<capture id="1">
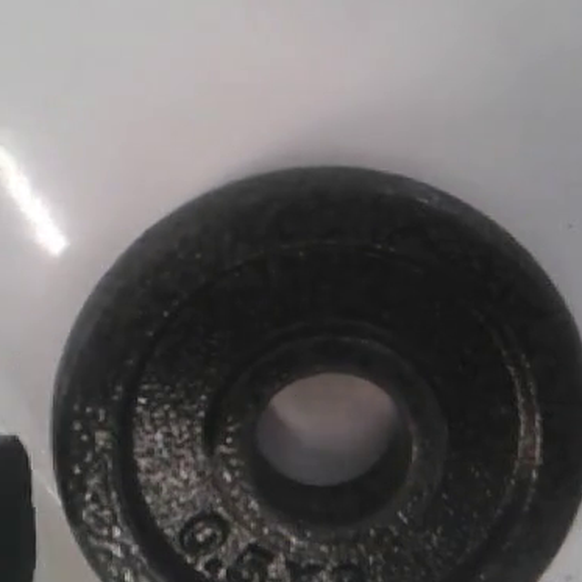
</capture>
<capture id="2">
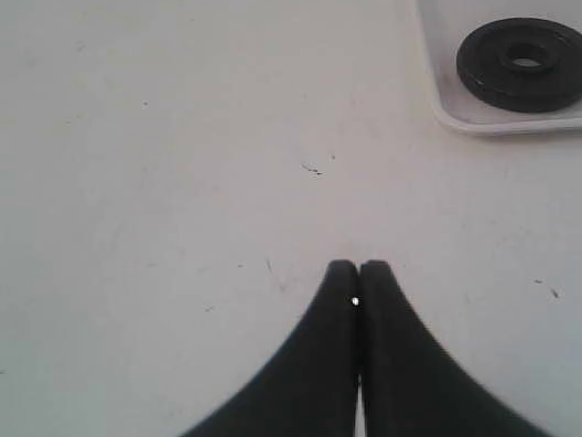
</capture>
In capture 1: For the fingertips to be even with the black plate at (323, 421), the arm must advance 2.5 centimetres.
